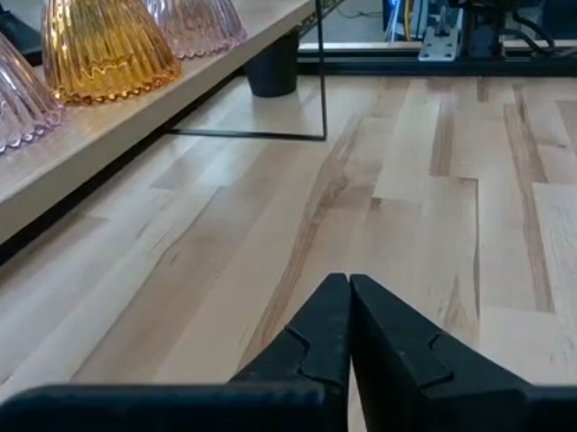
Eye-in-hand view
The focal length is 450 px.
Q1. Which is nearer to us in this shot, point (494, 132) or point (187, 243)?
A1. Point (187, 243)

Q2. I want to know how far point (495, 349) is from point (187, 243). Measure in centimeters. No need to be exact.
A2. 24 centimetres

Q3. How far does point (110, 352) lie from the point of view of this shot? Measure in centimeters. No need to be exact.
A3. 29 centimetres

